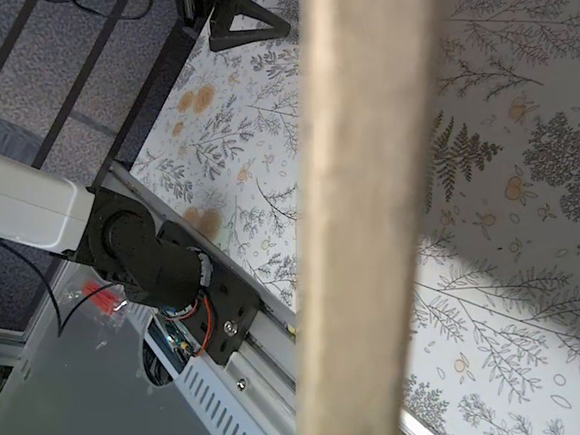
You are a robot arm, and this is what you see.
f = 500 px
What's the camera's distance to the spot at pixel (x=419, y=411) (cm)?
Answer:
About 33.9 centimetres.
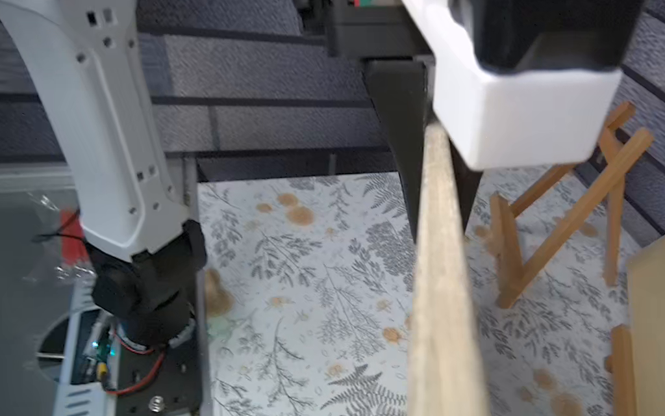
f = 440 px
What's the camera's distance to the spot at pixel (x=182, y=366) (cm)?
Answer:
About 48.4 centimetres.
